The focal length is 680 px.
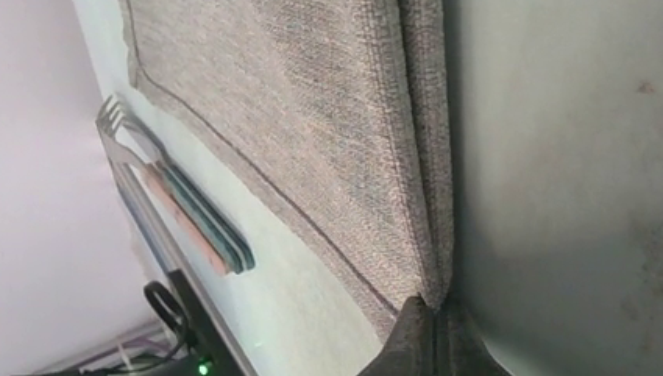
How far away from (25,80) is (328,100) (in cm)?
54.3

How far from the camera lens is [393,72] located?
12.2cm

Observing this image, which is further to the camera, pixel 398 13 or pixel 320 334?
pixel 320 334

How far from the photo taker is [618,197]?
87 mm

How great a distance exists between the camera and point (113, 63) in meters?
0.46

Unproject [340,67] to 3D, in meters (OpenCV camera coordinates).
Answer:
(0.002, -0.024, 0.139)

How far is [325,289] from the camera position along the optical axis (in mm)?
229

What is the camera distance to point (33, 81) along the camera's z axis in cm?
63.1

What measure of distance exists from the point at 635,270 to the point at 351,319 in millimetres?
136

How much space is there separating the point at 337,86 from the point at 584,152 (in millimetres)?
66

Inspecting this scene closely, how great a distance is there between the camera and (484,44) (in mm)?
106

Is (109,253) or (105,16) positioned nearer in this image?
(105,16)

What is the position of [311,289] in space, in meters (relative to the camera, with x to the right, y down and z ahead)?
(-0.006, 0.037, 0.245)

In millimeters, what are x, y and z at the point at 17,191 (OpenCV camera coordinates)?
(-286, 5, 679)

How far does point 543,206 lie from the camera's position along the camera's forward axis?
104 mm

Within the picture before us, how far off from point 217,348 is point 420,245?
1.154 feet

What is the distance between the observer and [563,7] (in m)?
0.09

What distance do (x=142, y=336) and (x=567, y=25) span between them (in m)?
0.81

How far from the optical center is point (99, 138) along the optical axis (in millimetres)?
689

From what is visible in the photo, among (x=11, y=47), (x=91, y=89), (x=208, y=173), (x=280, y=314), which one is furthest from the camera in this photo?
(x=91, y=89)

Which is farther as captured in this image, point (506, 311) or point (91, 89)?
point (91, 89)

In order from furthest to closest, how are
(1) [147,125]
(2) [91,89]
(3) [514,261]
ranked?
(2) [91,89] → (1) [147,125] → (3) [514,261]

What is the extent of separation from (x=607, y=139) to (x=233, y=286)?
12.01 inches
